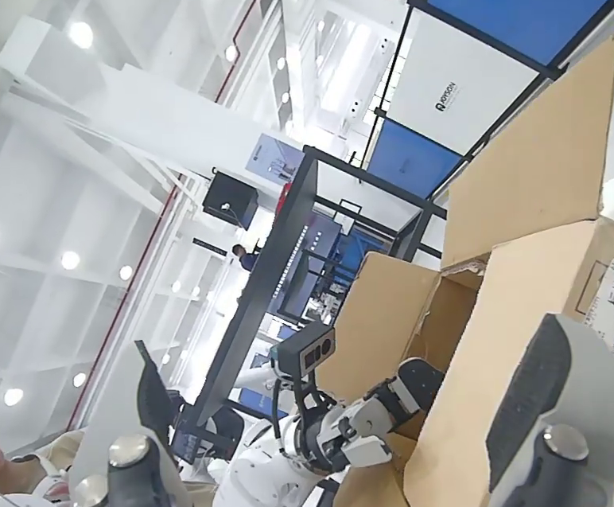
<question>Estimate the camera's range to the surface at (411, 69). (in m) Return JSON.</question>
<answer>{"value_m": 3.23}</answer>
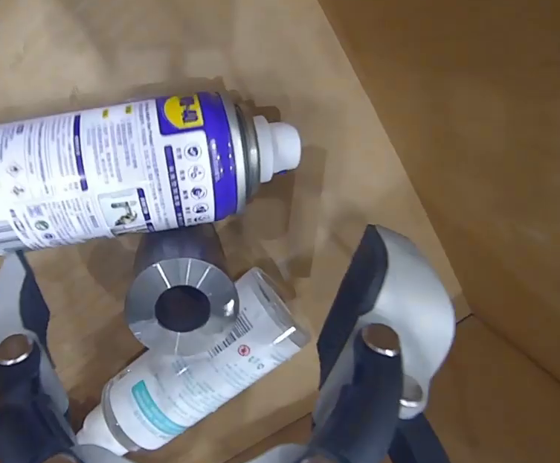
<question>Estimate the camera's range to the surface at (63, 80). (in m) Return JSON.</question>
<answer>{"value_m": 0.12}</answer>
